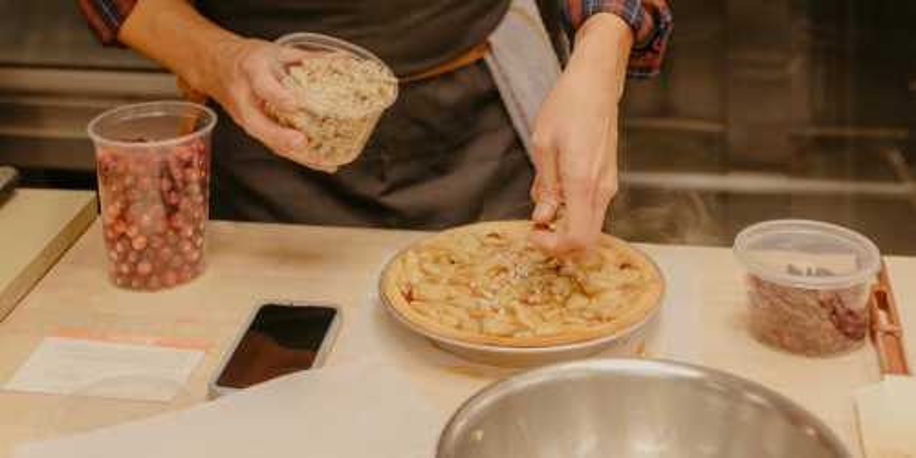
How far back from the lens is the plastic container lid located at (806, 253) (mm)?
1522
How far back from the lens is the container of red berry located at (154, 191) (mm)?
1516
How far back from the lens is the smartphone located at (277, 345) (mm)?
1439
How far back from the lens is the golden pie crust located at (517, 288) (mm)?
1463
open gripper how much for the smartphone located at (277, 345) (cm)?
5.8
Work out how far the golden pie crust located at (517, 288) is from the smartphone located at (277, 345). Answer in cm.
19.5
